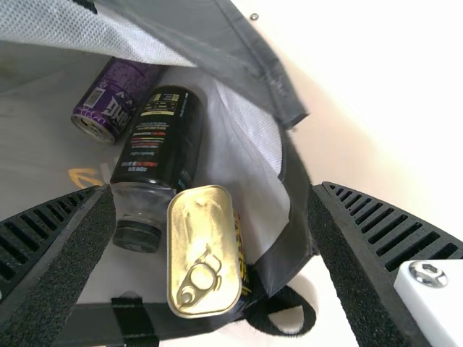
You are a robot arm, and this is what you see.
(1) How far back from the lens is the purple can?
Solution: About 30.5 cm.
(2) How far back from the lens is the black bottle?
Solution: About 25.5 cm.
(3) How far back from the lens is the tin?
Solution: About 21.8 cm.
